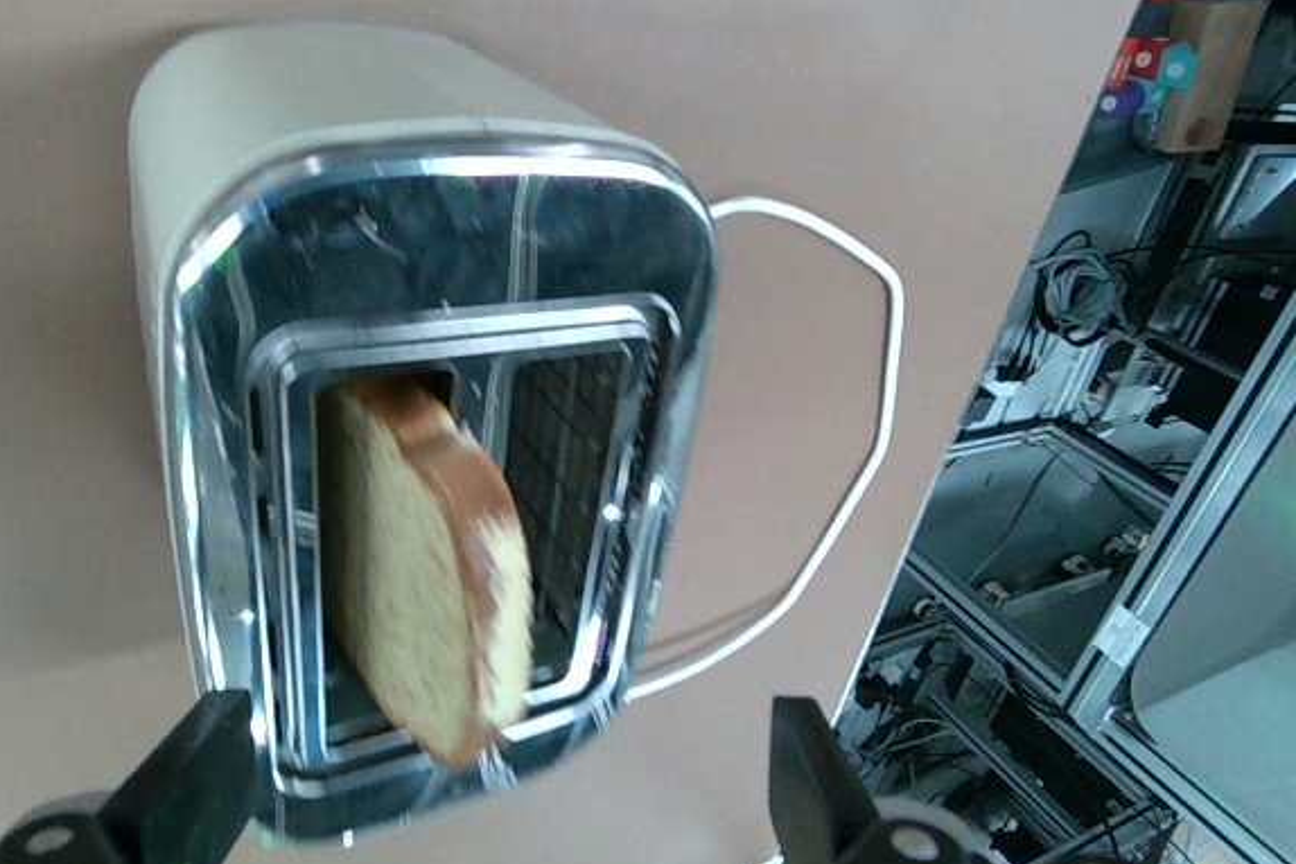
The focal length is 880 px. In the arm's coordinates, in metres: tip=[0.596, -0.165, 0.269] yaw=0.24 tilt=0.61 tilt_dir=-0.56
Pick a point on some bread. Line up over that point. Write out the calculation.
Bread: at (416, 574)
Spot straight below the gripper: (408, 508)
Error right in the picture: about 0.000 m
Error up in the picture: about -0.022 m
Picture right, in the arm's axes = (cos(yaw), sin(yaw)) = (cos(0.24), sin(0.24)) = (0.971, 0.238)
Picture up, in the arm's axes = (-sin(yaw), cos(yaw)) = (-0.238, 0.971)
Move = error right * picture right + error up * picture up = 0.000 * (0.971, 0.238) + (-0.022) * (-0.238, 0.971) = (0.005, -0.021) m
Goal = tip + move = (0.596, -0.165) + (0.005, -0.021) = (0.601, -0.186) m
Distance to move = sqrt(0.005^2 + (-0.021)^2) = 0.022 m
Lined up before the move (within 0.02 m)? 0.022 >= 0.02, so no
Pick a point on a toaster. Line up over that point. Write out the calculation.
Toaster: at (303, 102)
Spot straight below the gripper: (408, 508)
Error right in the picture: about 0.001 m
Error up in the picture: about 0.087 m
Picture right, in the arm's axes = (cos(yaw), sin(yaw)) = (cos(0.24), sin(0.24)) = (0.971, 0.238)
Picture up, in the arm's axes = (-sin(yaw), cos(yaw)) = (-0.238, 0.971)
Move = error right * picture right + error up * picture up = 0.001 * (0.971, 0.238) + 0.087 * (-0.238, 0.971) = (-0.020, 0.085) m
Goal = tip + move = (0.596, -0.165) + (-0.020, 0.085) = (0.576, -0.080) m
Distance to move = sqrt((-0.020)^2 + 0.085^2) = 0.087 m
Lined up before the move (within 0.02 m)? 0.087 >= 0.02, so no
